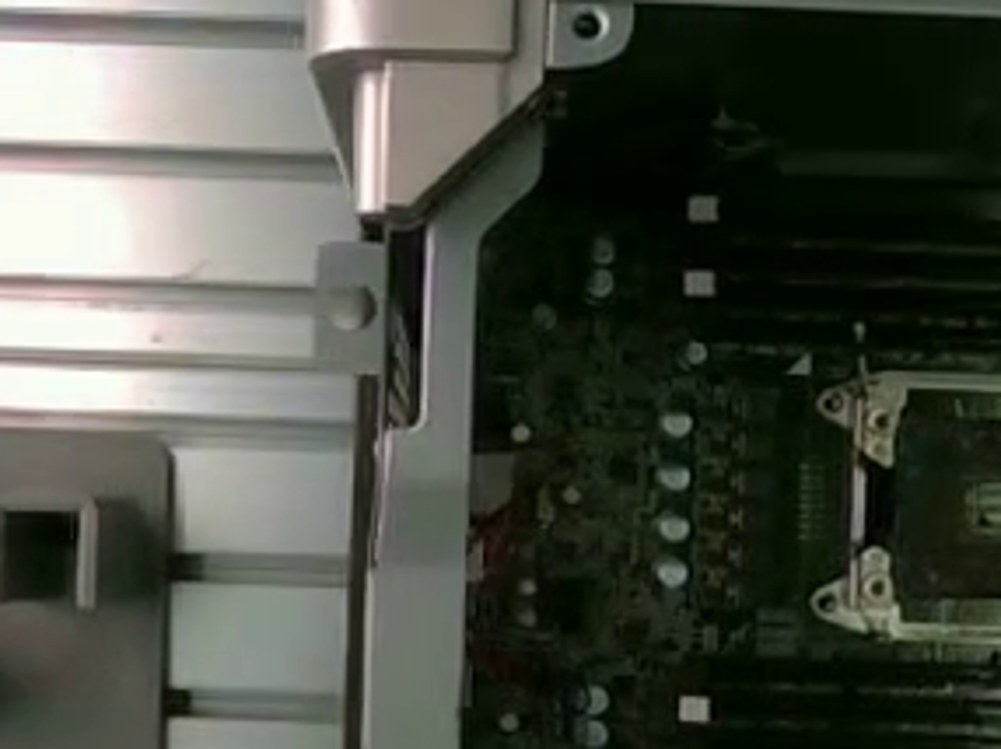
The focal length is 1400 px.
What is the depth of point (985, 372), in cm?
38.8
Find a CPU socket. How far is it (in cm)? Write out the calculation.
Pixel: (999, 484)
Opposite edges: (976, 638), (986, 376)
Size in pixels = √((986 - 976)² + (638 - 376)²) = 262 px
Physical size ≈ 7.3 cm
Distance = focal length · physical size / size in pixels = 1400 · 7.3 / 262 = 39.0 cm
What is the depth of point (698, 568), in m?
0.387
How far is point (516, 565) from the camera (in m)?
0.386
